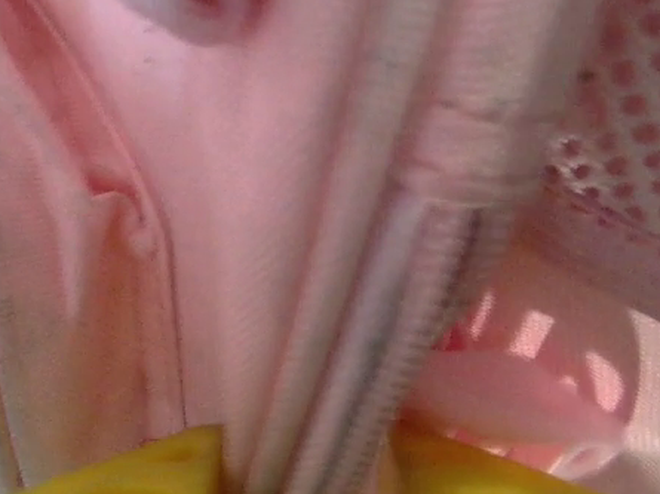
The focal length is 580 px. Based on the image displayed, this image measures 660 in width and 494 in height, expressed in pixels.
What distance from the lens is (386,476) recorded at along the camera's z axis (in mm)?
81

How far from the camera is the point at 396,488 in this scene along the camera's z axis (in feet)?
0.245

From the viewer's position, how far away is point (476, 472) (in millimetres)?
74

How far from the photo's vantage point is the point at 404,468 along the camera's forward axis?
76 millimetres

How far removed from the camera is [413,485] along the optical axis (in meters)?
0.071

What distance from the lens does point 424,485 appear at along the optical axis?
71 mm

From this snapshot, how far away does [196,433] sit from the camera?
0.275ft

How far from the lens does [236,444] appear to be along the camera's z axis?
7.6 cm
